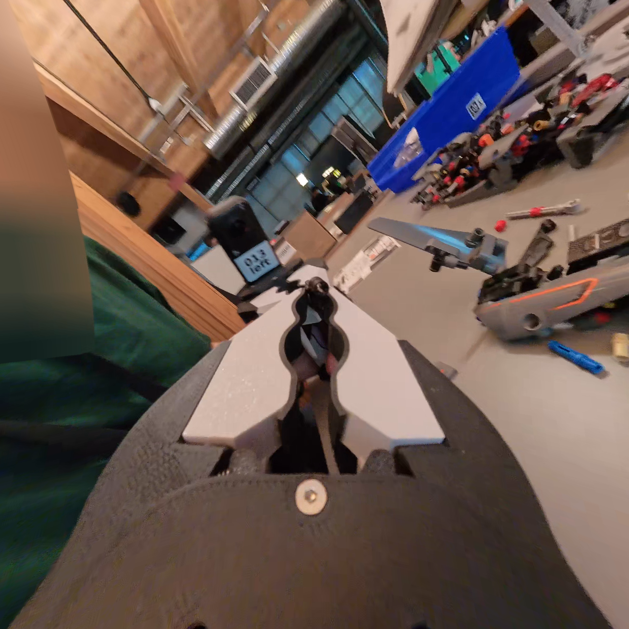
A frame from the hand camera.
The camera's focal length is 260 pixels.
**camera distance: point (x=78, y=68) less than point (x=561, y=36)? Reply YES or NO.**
NO

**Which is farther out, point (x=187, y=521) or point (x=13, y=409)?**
point (x=13, y=409)

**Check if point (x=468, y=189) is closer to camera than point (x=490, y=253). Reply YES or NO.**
NO

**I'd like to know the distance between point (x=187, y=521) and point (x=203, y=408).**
about 27 millimeters

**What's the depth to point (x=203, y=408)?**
about 70 millimeters

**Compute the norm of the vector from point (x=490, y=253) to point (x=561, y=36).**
about 387 millimeters

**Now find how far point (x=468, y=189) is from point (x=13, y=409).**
about 491 millimeters

